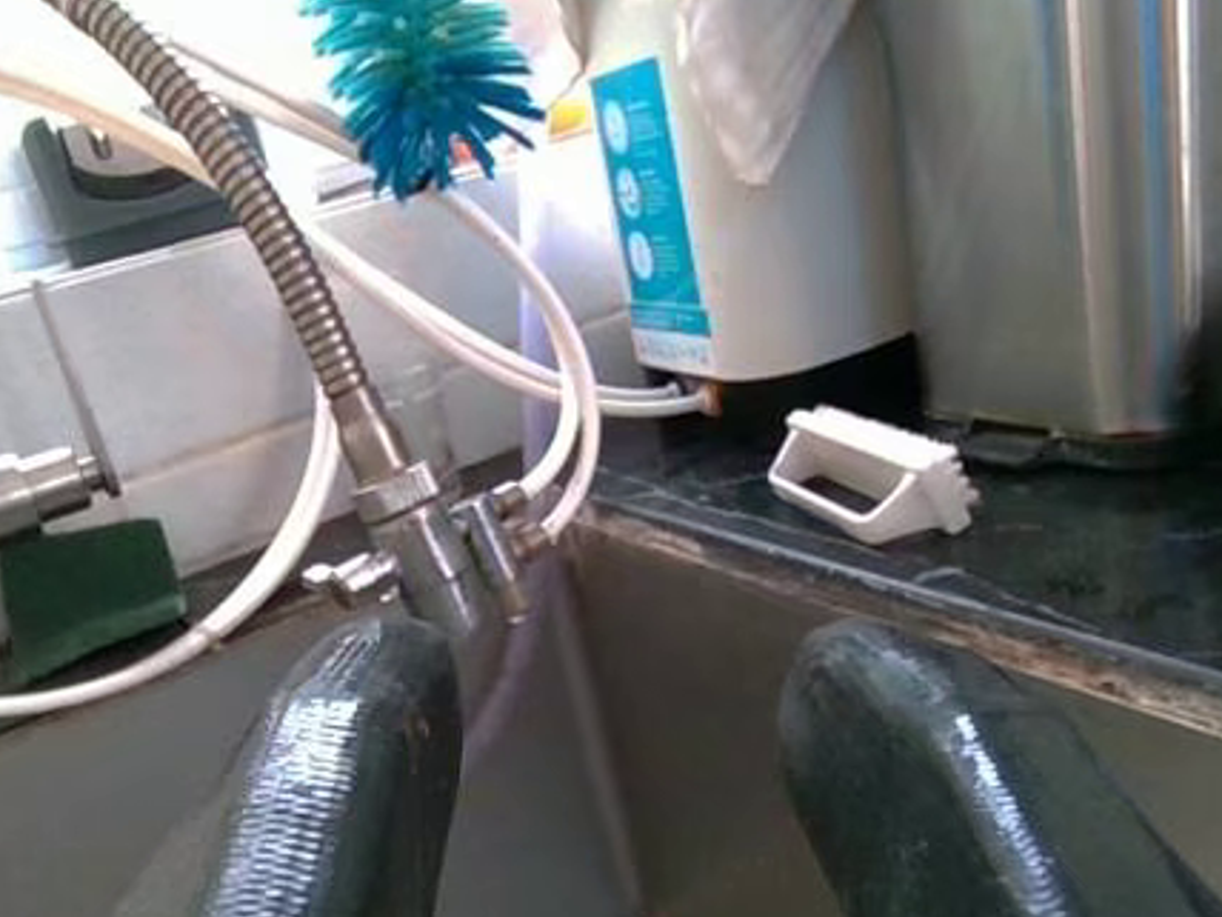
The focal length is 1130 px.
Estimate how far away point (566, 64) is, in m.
0.444
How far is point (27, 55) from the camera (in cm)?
34.3
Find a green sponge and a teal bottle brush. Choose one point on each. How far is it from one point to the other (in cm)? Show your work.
Green sponge: at (87, 598), depth: about 41.6 cm
Teal bottle brush: at (404, 35), depth: about 31.1 cm
Difference in the image plane: about 20.3 cm
Depth difference = 41.6 - 31.1 = 10.5 cm
Distance = sqrt(difference in the image plane^2 + depth difference^2) = sqrt(20.3^2 + 10.5^2) = 22.9 cm
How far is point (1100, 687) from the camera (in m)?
0.252
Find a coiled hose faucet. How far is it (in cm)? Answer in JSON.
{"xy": [378, 449], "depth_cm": 31.3}
